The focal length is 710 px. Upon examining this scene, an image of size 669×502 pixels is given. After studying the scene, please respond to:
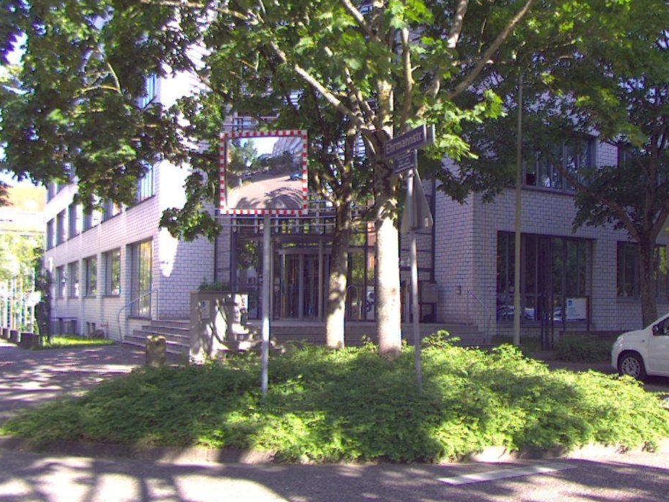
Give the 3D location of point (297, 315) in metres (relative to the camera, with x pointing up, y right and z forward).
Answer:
(-1.77, -1.04, 20.17)

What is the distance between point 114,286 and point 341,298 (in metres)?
21.6

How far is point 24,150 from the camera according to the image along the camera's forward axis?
11933 mm

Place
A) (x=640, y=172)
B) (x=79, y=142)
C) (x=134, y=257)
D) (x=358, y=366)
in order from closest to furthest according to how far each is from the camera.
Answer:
(x=358, y=366) < (x=79, y=142) < (x=640, y=172) < (x=134, y=257)

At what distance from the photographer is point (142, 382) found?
329 inches

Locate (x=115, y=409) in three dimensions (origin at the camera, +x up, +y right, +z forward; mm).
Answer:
(-1673, -2393, 7782)

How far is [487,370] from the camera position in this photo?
837 cm

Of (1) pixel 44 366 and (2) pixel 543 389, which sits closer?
(2) pixel 543 389

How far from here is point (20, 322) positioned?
28.8 meters

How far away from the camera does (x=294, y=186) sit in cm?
820

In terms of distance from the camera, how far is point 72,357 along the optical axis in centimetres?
1705

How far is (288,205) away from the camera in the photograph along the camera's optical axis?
8210mm

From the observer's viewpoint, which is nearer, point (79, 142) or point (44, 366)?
point (79, 142)

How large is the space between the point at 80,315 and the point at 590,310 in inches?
1097

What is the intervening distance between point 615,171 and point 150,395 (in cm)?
1758

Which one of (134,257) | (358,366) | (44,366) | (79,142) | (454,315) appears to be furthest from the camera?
(134,257)

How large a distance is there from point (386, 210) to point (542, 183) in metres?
15.5

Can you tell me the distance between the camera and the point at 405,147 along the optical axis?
797 cm

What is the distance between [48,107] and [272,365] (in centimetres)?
610

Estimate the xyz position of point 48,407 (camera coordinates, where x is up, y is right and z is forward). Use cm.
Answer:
(-172, -325, 812)

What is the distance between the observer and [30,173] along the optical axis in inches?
466

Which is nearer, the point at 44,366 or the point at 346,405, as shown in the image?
the point at 346,405

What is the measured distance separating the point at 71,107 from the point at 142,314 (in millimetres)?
14854
